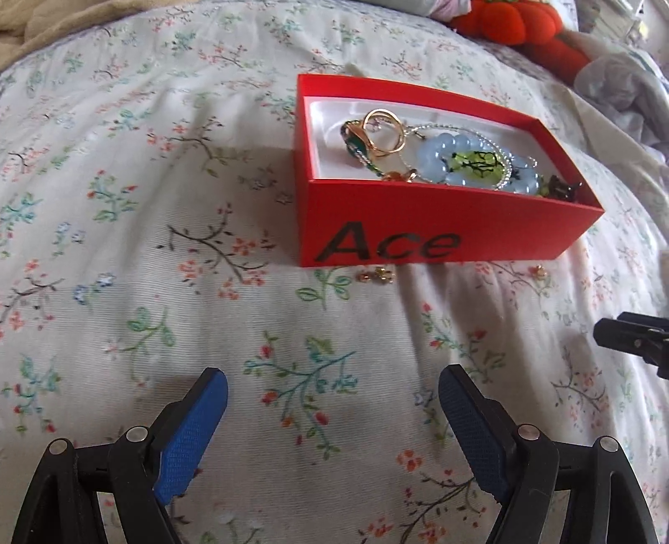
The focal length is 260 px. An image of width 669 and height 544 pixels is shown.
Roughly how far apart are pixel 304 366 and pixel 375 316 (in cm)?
4.1

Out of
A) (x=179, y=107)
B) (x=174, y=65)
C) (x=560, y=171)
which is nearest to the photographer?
(x=560, y=171)

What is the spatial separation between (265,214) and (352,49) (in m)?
0.301

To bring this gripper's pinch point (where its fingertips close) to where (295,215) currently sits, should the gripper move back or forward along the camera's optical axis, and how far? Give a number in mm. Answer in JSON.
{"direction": "forward", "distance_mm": 32}

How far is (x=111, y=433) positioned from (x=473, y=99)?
265mm

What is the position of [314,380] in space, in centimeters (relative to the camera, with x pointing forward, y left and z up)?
(12.1, 0.9, -4.0)

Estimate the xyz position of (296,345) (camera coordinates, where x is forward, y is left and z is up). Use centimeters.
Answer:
(12.7, 1.6, -2.6)

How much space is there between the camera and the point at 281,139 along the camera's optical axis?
18.9cm

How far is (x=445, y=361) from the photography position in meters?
0.136

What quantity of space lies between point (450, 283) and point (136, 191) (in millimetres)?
184

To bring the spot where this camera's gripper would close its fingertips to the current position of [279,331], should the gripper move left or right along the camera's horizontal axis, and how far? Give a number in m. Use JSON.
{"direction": "left", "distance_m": 0.024}

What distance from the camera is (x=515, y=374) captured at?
132 millimetres

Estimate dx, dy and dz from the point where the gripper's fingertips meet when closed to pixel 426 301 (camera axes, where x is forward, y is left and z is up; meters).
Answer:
(0.020, -0.046, 0.025)

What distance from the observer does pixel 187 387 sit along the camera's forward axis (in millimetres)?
108

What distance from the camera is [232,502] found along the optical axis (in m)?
0.087

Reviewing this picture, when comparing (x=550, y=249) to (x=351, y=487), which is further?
(x=550, y=249)

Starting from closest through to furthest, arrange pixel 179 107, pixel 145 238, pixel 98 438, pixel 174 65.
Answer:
pixel 98 438, pixel 145 238, pixel 179 107, pixel 174 65

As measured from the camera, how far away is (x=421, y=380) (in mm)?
129

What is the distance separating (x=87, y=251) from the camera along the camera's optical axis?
0.394 ft

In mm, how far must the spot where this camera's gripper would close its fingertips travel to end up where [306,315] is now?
24

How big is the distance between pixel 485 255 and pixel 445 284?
0.107 feet

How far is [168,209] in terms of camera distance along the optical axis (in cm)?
14.2

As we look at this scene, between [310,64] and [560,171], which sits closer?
[560,171]

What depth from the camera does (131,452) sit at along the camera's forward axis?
2.26 inches

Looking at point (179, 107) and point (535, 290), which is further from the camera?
point (179, 107)

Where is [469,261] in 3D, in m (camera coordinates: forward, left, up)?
(0.166, -0.077, 0.012)

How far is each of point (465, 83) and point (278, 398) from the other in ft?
1.463
